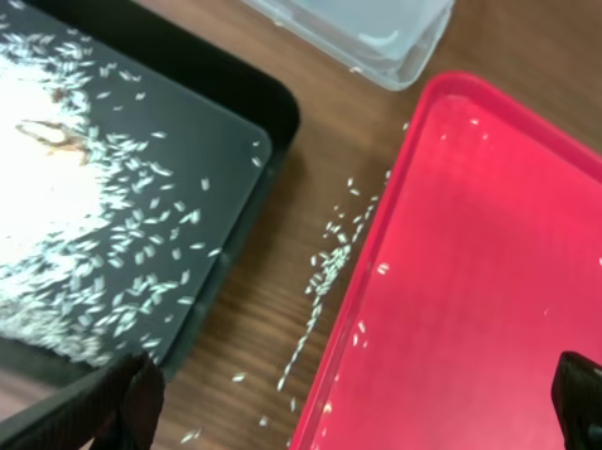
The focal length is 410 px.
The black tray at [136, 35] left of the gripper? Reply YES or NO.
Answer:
YES.
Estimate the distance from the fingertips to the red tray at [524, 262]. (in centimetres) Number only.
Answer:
26.5
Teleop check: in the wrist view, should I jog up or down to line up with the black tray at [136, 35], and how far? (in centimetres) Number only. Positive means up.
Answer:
+6.8
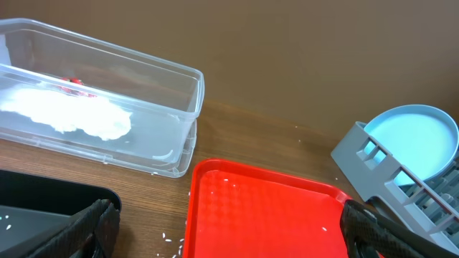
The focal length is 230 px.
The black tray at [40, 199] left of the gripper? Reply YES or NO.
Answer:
YES.
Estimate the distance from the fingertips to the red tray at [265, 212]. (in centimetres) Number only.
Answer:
26.6
